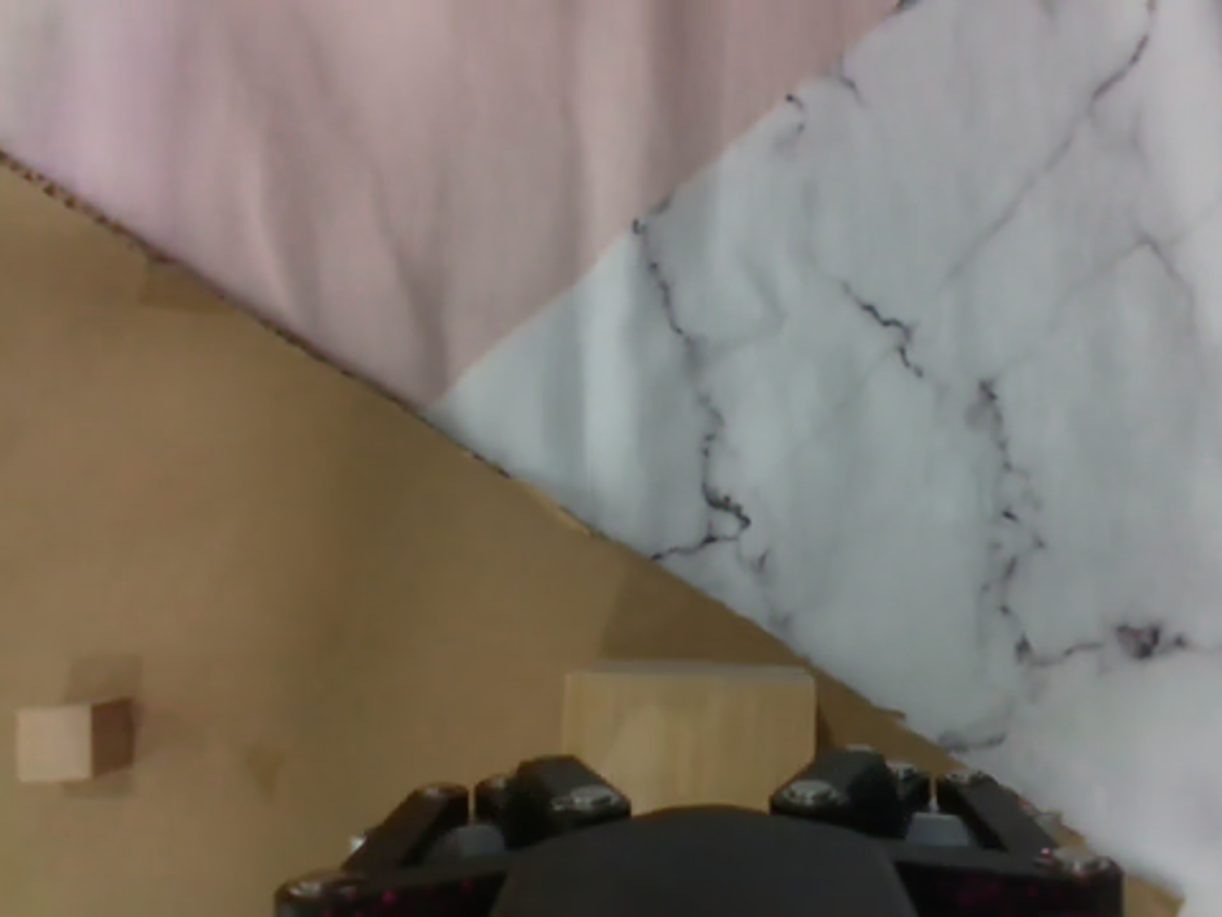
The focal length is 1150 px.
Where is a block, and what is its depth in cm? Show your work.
Pixel: (693, 729)
Edge pixels: (563, 737), (813, 737)
Span in the image = 813 - 563 = 250 px
Physical span ~ 5.8 cm
Depth = focal length * physical span / span in the image = 1150 * 5.8 / 250 = 26.7 cm
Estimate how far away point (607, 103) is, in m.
0.350
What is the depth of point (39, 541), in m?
0.332
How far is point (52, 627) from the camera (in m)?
0.329
